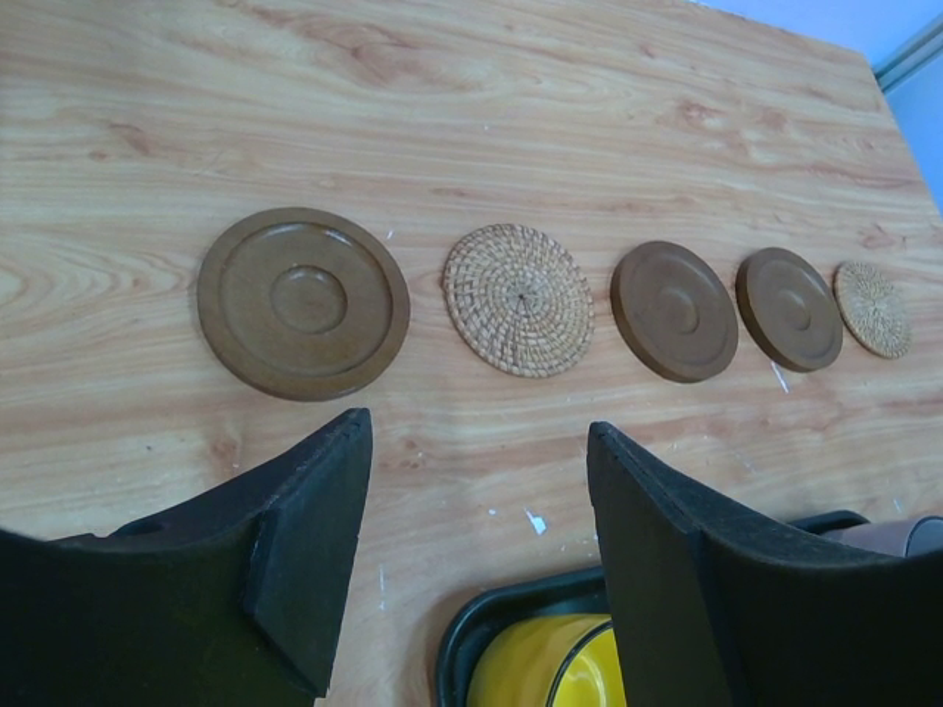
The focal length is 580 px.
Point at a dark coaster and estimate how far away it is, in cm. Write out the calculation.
Position in the image: (302, 298)
Opposite edges: (198, 304), (408, 304)
Span in the image = 408 − 198 = 210 px
True span ≈ 10.8 cm
Distance = focal length × true span ÷ span in the image = 580 × 10.8 ÷ 210 = 29.8 cm
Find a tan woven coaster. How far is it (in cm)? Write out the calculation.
Position in the image: (519, 298)
Opposite edges: (479, 230), (560, 372)
Span in the image = √((560 − 479)² + (372 − 230)²) = 163 px
True span ≈ 10.5 cm
Distance = focal length × true span ÷ span in the image = 580 × 10.5 ÷ 163 = 37.4 cm
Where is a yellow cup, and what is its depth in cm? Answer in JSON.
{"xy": [548, 662], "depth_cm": 22.3}
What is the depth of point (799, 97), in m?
0.621
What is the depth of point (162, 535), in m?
0.069
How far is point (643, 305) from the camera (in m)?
0.404
